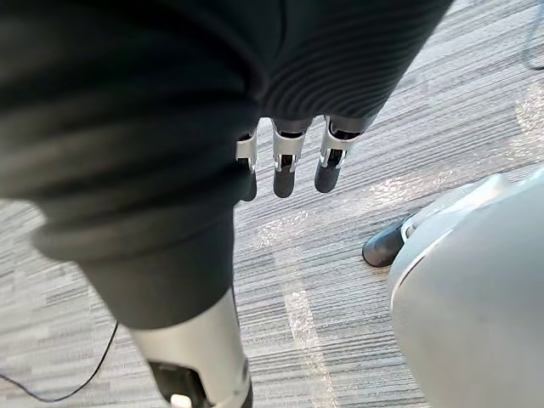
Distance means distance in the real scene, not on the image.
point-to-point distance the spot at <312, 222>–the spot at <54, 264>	88.2 cm
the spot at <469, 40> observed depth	51.2 cm
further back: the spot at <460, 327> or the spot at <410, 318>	the spot at <410, 318>
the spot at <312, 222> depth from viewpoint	56.7 cm
